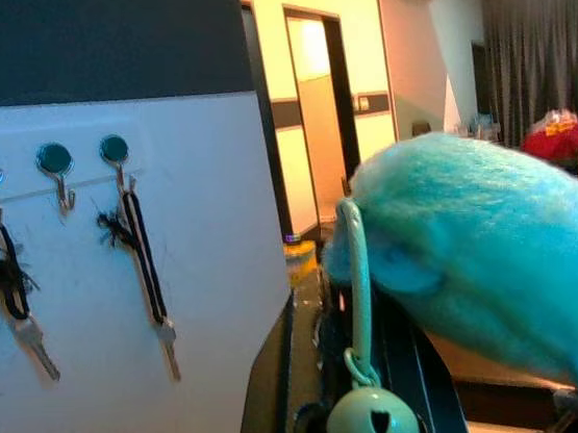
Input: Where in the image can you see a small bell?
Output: (x=374, y=426)
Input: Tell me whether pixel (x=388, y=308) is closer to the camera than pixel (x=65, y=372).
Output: yep
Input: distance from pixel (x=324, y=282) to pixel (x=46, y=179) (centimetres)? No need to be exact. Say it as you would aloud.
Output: twenty-four centimetres
